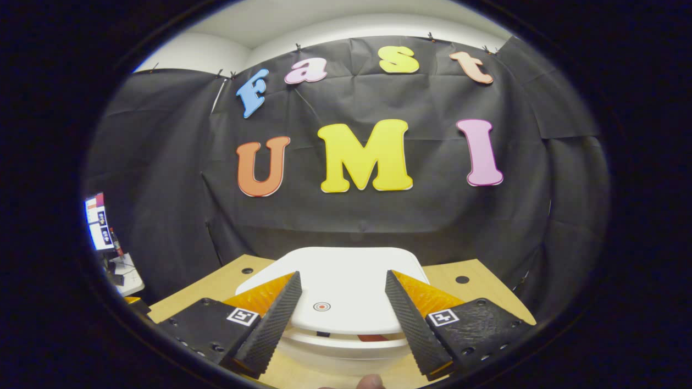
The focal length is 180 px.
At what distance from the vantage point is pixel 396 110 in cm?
59.6

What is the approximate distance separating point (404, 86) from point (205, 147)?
111.8 cm

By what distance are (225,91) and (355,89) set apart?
954 millimetres

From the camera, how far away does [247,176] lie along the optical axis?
2.460 ft

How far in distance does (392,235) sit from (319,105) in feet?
2.240

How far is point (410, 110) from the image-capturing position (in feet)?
1.907

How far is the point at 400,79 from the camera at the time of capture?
0.573m

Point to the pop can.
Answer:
[372,337]

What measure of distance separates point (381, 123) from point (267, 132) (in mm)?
521

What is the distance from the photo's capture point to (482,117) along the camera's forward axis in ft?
1.537

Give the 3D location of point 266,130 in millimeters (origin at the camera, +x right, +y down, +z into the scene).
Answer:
(-378, -350, 727)

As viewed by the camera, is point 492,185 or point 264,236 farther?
point 264,236

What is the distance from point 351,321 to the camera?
0.101 meters

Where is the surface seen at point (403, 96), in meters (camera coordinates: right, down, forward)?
(0.234, -0.456, 0.583)

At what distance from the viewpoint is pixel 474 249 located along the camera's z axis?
544mm

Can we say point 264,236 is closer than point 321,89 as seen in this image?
No

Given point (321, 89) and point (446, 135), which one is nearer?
point (446, 135)

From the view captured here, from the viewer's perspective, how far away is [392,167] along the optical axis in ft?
2.016
